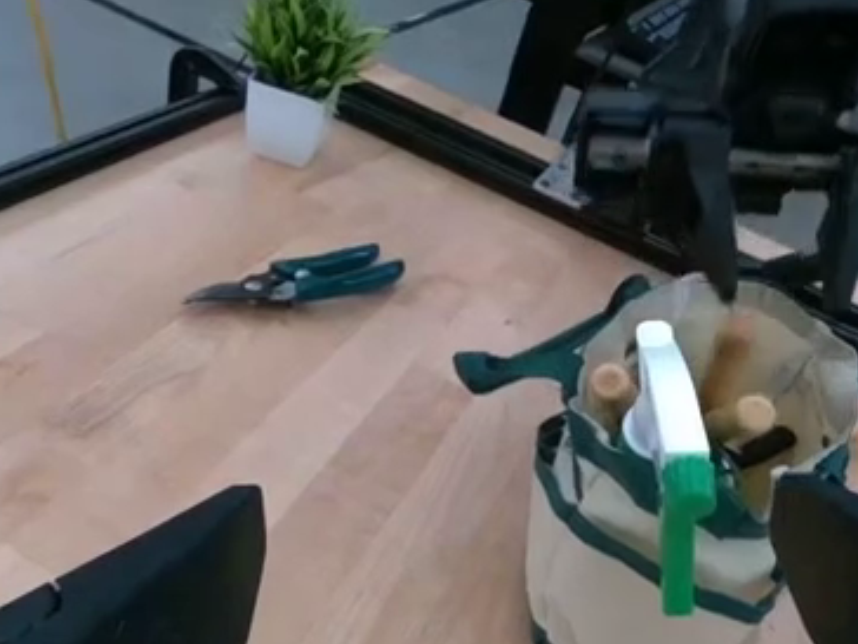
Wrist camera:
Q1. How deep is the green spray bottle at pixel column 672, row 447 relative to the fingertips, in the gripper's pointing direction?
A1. approx. 11.8 centimetres

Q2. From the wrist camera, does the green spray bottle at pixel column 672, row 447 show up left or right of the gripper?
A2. right

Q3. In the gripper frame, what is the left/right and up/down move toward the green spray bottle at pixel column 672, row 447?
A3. 6.1 centimetres to the right and 4.7 centimetres down

